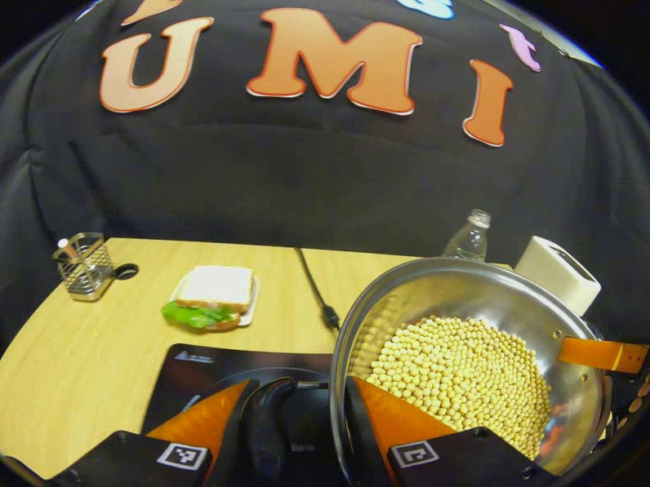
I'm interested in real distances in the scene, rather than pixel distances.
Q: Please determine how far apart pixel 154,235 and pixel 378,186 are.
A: 53.9 centimetres
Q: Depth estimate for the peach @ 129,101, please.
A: I don't see a peach.
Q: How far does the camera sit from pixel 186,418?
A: 7.4 centimetres
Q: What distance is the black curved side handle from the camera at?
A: 7.6 centimetres
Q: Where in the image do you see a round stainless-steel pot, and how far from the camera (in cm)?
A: 467,351, 19.6 centimetres
